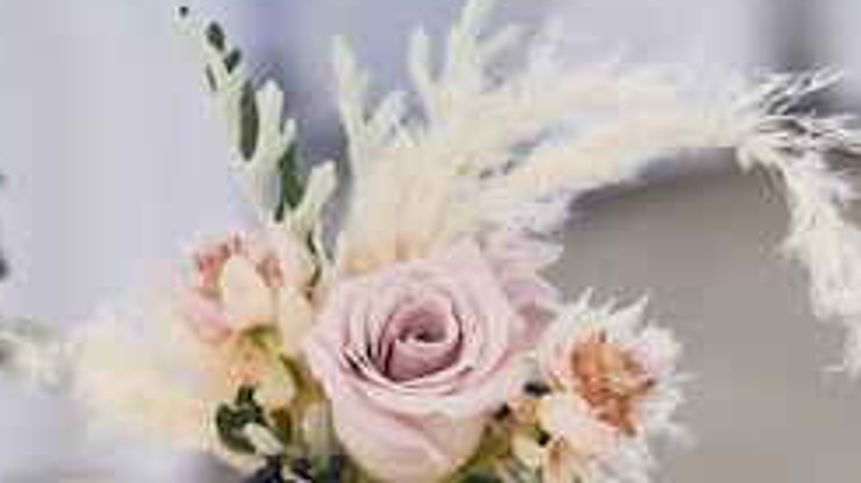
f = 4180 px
Question: Looking at this photo, what's the depth of the floral bouquet @ (449, 309)?
Answer: 118.0 centimetres

